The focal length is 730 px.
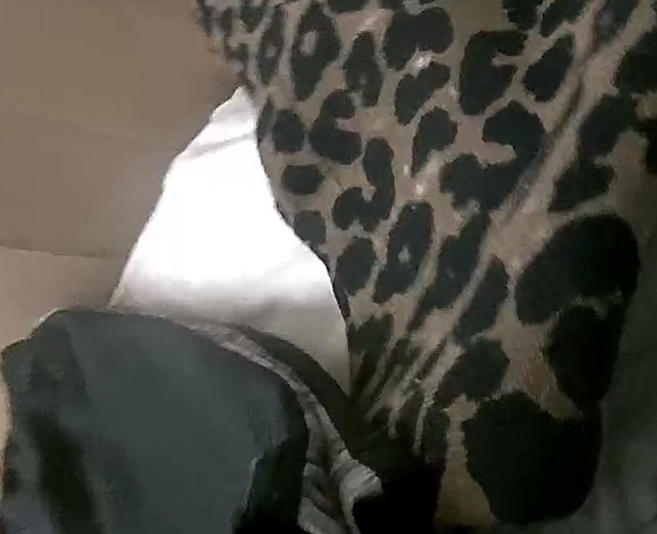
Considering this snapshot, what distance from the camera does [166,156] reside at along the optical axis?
0.486m

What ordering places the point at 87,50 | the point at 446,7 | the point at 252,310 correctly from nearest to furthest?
the point at 446,7, the point at 252,310, the point at 87,50

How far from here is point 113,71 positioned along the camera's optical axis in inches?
16.90

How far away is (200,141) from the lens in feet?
1.433

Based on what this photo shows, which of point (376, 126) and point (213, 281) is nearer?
point (376, 126)

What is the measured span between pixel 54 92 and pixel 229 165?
135mm

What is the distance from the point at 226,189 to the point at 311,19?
18.2 cm

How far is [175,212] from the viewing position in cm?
43.4

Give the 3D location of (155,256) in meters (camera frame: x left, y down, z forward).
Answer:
(0.107, -0.008, 0.446)

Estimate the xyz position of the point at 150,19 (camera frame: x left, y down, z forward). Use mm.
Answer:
(107, -150, 414)

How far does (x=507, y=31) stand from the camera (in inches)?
6.49

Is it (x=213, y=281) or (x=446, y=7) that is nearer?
(x=446, y=7)

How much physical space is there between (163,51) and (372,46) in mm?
272

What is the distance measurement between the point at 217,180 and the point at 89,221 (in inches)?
6.27

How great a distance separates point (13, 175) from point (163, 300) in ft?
0.496

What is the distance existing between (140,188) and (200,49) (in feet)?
0.375

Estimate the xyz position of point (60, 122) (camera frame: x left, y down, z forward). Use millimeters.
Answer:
(172, -96, 444)

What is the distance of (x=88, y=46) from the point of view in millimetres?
412

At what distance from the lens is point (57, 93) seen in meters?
0.427

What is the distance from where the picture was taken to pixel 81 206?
499 millimetres

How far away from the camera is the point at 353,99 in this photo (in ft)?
0.651

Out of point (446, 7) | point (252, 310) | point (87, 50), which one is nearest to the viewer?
point (446, 7)
